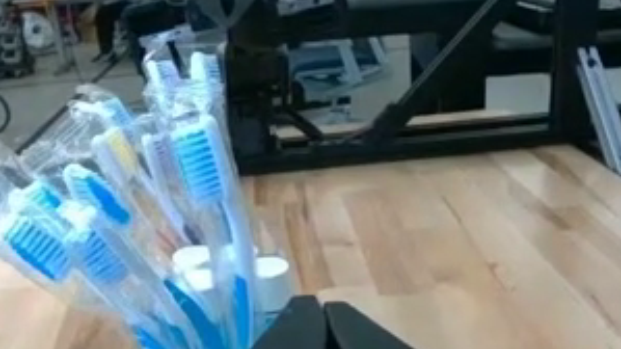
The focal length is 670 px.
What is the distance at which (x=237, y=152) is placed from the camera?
70.6 cm

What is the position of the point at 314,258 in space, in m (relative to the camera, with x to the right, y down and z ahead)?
(0.002, 0.065, 0.517)

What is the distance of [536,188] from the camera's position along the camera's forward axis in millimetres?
633

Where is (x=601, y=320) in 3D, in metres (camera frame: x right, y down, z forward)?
(0.178, 0.091, 0.424)

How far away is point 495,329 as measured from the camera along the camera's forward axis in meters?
0.420

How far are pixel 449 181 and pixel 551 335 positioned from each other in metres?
0.261

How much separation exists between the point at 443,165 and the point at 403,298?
269mm

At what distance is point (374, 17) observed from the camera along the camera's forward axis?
2.586 ft

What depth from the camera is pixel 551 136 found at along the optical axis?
72.4 cm

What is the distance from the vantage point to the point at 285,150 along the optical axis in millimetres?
725

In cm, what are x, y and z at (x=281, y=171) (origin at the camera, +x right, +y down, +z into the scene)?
(-3.2, -0.3, 70.3)

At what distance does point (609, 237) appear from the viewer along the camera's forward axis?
0.531 metres

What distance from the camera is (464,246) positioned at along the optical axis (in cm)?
52.6

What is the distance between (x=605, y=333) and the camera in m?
0.411
